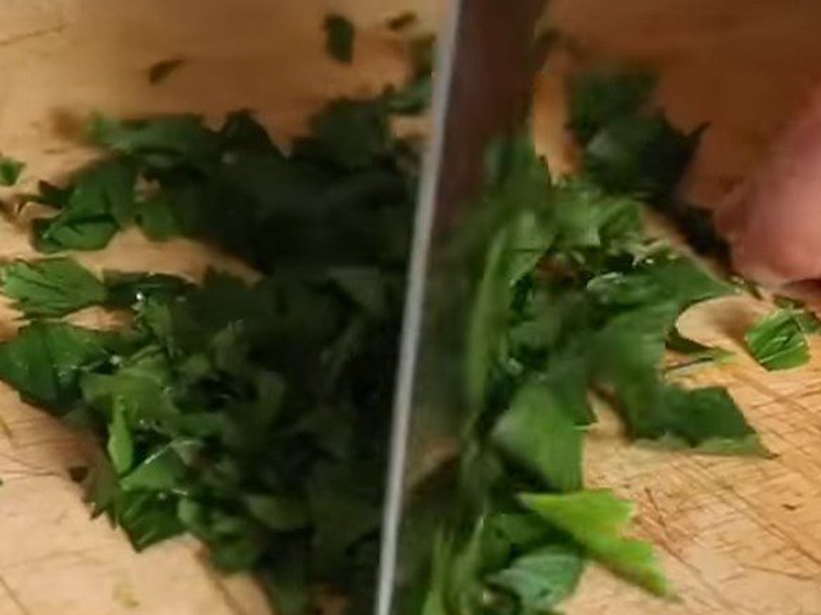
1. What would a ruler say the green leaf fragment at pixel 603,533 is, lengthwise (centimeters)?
3 centimeters
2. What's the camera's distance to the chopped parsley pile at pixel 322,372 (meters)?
0.48 meters
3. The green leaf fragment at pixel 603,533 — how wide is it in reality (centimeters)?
1 centimeter
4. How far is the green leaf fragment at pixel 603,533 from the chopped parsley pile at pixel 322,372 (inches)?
2 inches
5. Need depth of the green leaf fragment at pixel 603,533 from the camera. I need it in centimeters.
47 centimeters
